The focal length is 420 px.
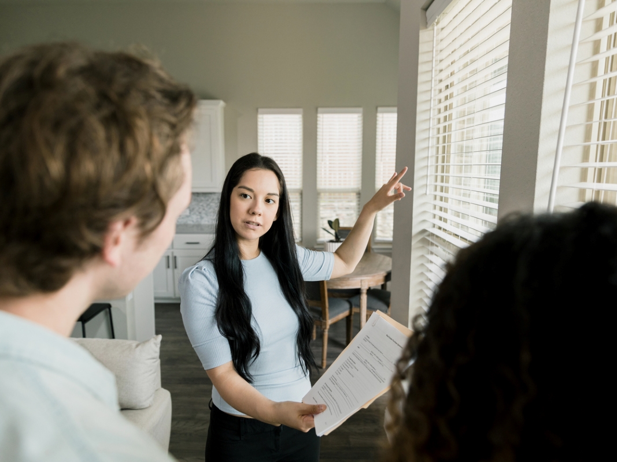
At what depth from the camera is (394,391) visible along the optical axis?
0.57m

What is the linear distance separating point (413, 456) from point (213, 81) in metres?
5.56

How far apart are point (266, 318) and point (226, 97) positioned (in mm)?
4543

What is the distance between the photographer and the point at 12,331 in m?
0.46

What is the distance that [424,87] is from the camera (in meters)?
1.85

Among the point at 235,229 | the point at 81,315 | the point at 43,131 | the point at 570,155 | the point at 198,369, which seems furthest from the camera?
the point at 198,369

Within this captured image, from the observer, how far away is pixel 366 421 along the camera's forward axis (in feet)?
9.51

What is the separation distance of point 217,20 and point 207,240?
111 inches

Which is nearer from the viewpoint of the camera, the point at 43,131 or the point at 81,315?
the point at 43,131

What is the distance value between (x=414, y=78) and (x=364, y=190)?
3701 millimetres

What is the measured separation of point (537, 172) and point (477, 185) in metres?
0.62

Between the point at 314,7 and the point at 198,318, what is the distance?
16.4 ft

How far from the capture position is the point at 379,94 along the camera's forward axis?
17.6 feet

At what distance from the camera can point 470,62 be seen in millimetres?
1579

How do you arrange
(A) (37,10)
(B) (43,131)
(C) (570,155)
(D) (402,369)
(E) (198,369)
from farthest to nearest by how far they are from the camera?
(A) (37,10)
(E) (198,369)
(C) (570,155)
(D) (402,369)
(B) (43,131)

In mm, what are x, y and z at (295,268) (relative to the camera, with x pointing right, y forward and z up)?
(-50, 1614, -147)

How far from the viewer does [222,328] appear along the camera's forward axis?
1.37m

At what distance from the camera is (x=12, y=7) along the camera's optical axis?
5228mm

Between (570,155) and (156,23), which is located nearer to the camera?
(570,155)

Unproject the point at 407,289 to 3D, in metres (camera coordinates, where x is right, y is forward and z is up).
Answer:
(0.47, 2.01, -0.28)

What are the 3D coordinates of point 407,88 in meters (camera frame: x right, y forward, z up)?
(0.47, 2.00, 0.68)

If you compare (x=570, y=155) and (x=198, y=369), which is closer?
(x=570, y=155)

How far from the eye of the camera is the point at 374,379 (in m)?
1.11
